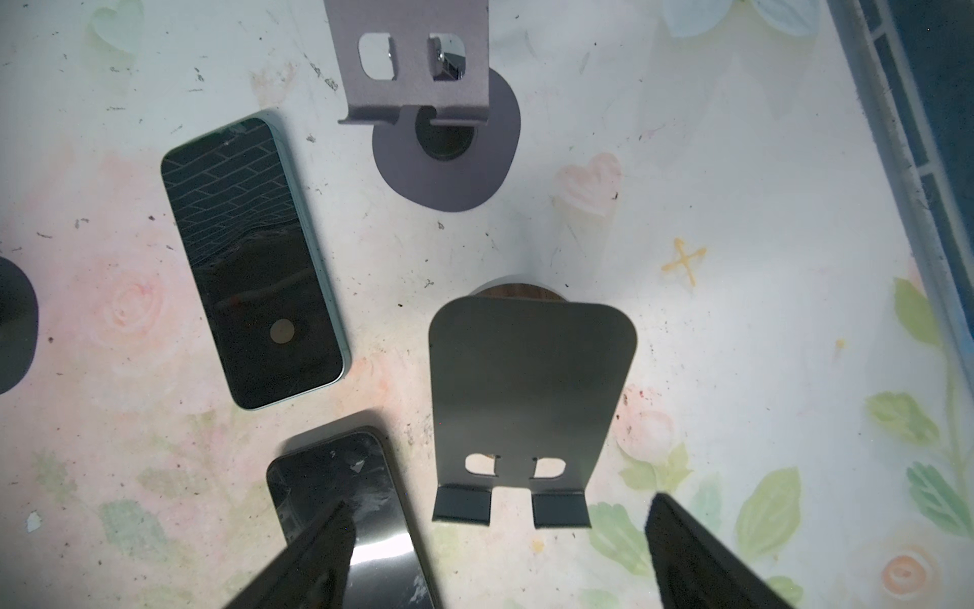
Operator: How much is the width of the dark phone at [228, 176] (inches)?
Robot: approx. 2.9in
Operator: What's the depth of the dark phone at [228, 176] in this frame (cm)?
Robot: approx. 19.5cm
